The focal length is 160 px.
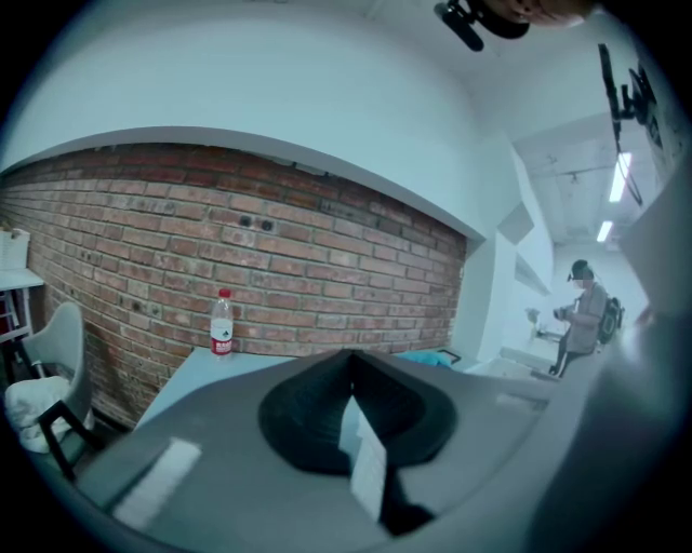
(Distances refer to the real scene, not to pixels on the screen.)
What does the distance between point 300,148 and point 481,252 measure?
40.54 inches

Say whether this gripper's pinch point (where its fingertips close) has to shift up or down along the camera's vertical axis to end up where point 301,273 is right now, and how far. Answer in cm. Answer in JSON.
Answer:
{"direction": "up", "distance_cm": 4.5}

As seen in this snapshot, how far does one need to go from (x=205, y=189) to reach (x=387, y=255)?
715 millimetres

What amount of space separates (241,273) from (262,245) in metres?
0.11

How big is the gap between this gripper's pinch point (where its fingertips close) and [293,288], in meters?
0.46

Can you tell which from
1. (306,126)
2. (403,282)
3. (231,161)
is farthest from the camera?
(403,282)

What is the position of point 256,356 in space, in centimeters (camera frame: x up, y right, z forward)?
(-29.5, -31.1, 47.9)

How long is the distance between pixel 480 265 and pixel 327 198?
903mm

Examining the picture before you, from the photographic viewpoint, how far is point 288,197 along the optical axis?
20.05 inches

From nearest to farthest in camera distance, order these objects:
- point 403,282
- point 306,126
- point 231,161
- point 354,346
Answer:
point 306,126 < point 231,161 < point 354,346 < point 403,282

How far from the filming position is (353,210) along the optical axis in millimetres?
600

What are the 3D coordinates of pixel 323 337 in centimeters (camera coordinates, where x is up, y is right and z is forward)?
(-24.8, -8.9, 57.9)

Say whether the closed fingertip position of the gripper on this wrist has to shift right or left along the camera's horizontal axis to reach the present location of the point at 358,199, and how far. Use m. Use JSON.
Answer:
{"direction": "right", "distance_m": 0.034}

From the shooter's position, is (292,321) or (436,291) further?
(436,291)

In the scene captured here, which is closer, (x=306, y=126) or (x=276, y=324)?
(x=306, y=126)

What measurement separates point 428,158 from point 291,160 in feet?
1.80

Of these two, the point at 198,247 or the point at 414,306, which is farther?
the point at 414,306

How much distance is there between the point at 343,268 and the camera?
596mm

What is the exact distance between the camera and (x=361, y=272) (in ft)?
2.05

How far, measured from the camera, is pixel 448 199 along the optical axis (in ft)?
2.02

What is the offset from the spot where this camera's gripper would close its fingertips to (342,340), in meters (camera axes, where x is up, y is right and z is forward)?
(-0.219, -0.029, 0.497)

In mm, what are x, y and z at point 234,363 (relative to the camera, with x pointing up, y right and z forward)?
(-287, -352, 406)

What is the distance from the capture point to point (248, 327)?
478 mm

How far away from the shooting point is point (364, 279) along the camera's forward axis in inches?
24.92

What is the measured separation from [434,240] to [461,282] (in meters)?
0.36

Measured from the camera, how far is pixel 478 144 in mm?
772

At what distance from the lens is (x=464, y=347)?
2.574 ft
